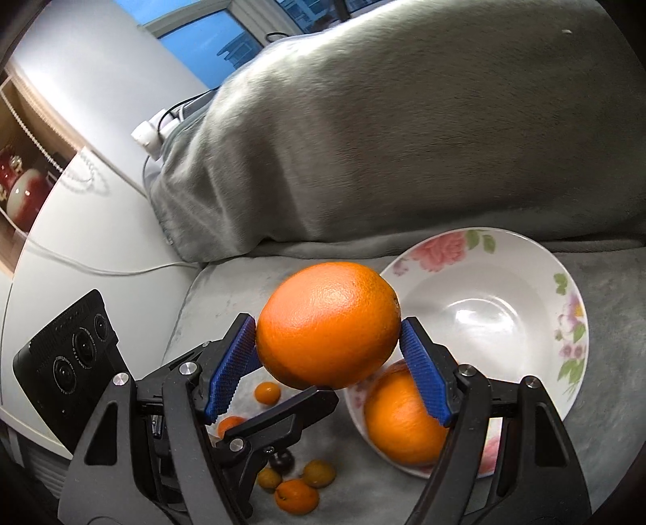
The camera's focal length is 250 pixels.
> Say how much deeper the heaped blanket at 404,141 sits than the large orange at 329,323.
0.04 m
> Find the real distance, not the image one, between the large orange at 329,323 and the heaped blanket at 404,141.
0.11 m
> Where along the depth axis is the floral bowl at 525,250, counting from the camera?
0.13 m
